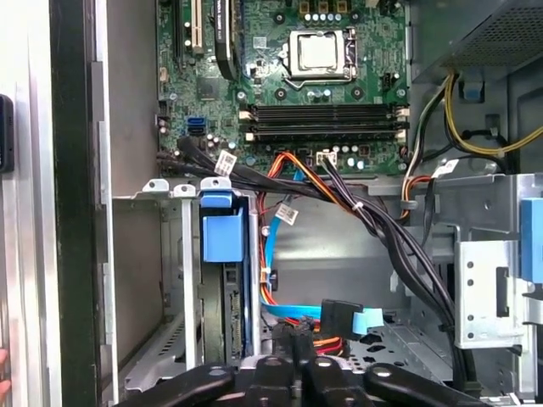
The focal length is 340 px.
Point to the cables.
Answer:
[339, 318]

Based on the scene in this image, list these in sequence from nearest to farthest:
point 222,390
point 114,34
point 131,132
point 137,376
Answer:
point 222,390 → point 137,376 → point 114,34 → point 131,132

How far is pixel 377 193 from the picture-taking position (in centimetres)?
33.5

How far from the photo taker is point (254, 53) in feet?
1.073

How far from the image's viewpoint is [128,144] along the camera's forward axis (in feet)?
0.845

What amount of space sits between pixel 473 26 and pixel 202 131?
0.764ft

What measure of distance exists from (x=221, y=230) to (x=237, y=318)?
5.4cm

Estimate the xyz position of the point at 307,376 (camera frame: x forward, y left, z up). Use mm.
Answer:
(112, -12, -57)

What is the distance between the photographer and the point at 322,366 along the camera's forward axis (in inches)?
4.38

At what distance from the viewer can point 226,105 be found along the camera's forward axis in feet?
1.072

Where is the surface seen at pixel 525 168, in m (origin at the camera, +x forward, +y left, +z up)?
(0.316, -0.242, 0.037)

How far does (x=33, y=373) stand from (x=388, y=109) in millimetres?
453

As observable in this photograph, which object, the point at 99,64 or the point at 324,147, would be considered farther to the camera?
the point at 324,147

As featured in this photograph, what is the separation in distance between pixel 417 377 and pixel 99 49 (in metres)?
0.208

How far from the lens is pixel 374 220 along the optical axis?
0.902 feet

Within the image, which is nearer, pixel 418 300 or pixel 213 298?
pixel 213 298

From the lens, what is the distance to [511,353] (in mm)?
193

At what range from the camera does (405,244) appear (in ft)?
0.852
